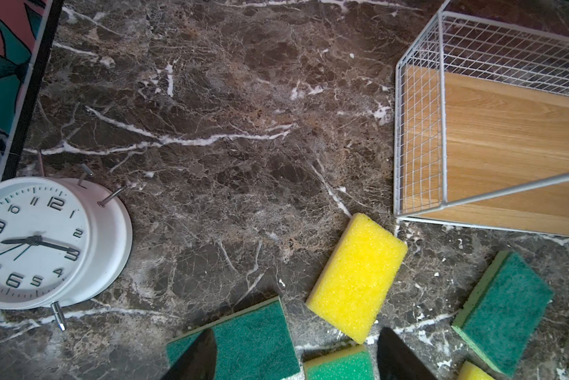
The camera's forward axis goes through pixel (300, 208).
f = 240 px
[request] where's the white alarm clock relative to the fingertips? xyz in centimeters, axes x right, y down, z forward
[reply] (-21.4, -2.1, 11.4)
